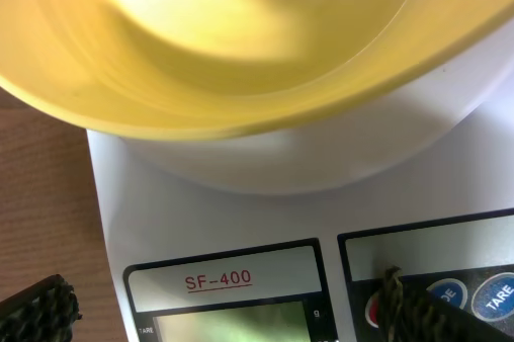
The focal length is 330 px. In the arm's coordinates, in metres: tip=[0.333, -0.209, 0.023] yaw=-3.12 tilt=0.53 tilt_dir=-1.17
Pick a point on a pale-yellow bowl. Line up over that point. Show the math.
Pale-yellow bowl: at (203, 60)
Spot straight below the gripper: (231, 287)
Gap right in the picture ≈ -0.004 m
Gap up in the picture ≈ 0.066 m
Picture right, in the arm's axes = (cos(yaw), sin(yaw)) = (cos(-3.12), sin(-3.12)) = (-1.000, -0.022)
Picture up, in the arm's axes = (-sin(yaw), cos(yaw)) = (0.022, -1.000)
Move = gap right · picture right + gap up · picture up = -0.004 · (-1.000, -0.022) + 0.066 · (0.022, -1.000) = (0.005, -0.066) m
Target = tip + move = (0.333, -0.209) + (0.005, -0.066) = (0.338, -0.275) m
Distance to move = √(0.005² + (-0.066)²) = 0.066 m
Already lined up (within 0.02 m)? 0.066 ≥ 0.02, so no
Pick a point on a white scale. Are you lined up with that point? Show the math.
White scale: at (307, 201)
Spot straight below the gripper: (231, 287)
Gap right in the picture ≈ 0.024 m
Gap up in the picture ≈ 0.027 m
Picture right, in the arm's axes = (cos(yaw), sin(yaw)) = (cos(-3.12), sin(-3.12)) = (-1.000, -0.022)
Picture up, in the arm's axes = (-sin(yaw), cos(yaw)) = (0.022, -1.000)
Move = gap right · picture right + gap up · picture up = 0.024 · (-1.000, -0.022) + 0.027 · (0.022, -1.000) = (-0.023, -0.028) m
Target = tip + move = (0.333, -0.209) + (-0.023, -0.028) = (0.310, -0.237) m
Distance to move = √((-0.023)² + (-0.028)²) = 0.036 m
Lined up (within 0.02 m)? 0.036 ≥ 0.02, so no
